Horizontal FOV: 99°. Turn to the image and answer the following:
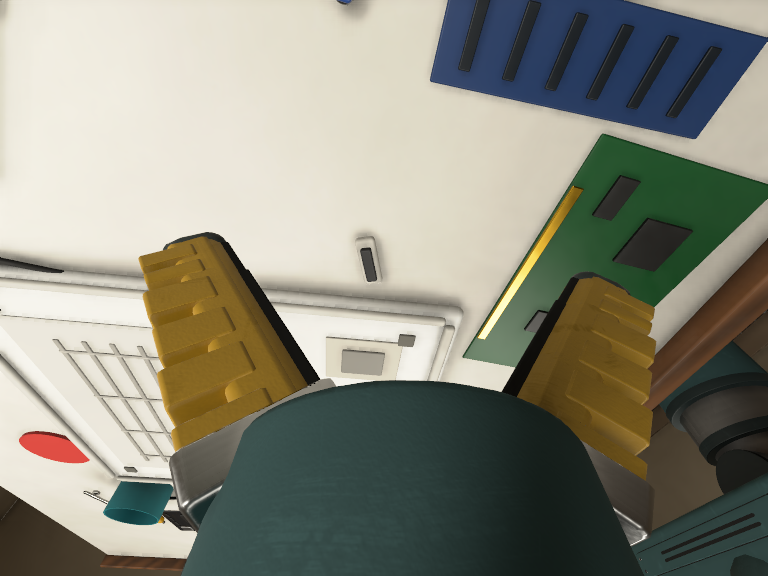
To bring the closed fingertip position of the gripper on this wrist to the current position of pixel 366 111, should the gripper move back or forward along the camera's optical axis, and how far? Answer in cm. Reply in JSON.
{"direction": "forward", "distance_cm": 11.4}

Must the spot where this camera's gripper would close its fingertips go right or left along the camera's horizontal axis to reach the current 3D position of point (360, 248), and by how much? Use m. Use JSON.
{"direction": "left", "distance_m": 0.026}

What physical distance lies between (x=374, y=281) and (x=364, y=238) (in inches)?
1.84

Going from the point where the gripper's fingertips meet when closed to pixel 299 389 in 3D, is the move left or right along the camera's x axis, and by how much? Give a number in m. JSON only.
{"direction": "left", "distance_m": 0.022}

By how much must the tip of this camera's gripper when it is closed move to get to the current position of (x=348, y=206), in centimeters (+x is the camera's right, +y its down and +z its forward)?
(-3.5, -6.9, 15.9)

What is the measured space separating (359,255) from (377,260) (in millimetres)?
17

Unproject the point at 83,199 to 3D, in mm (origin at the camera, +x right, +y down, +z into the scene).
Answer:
(-255, -75, 277)

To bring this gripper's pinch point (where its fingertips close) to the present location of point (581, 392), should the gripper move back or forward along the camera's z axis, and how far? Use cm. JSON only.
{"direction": "back", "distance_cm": 5.0}

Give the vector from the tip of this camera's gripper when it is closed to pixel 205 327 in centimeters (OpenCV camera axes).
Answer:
(-4.4, 0.9, -4.7)

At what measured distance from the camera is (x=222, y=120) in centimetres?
23.7

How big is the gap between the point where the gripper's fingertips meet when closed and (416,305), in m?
0.218

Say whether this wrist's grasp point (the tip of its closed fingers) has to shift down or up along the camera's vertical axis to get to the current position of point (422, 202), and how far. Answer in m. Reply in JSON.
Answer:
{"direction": "up", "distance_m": 0.072}

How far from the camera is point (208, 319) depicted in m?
0.073

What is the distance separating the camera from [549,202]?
27.2cm

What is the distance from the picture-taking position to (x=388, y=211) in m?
0.279

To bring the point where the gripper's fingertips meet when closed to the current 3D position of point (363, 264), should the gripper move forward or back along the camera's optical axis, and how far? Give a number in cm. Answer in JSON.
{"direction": "forward", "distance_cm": 18.0}

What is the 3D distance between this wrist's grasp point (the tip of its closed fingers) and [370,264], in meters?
0.181

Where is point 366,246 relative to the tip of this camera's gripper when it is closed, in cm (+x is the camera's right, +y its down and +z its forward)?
(-2.1, -3.7, 17.4)

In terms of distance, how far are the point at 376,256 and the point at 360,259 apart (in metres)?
0.015

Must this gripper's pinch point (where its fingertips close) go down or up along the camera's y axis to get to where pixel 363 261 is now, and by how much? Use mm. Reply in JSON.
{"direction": "up", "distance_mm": 24}
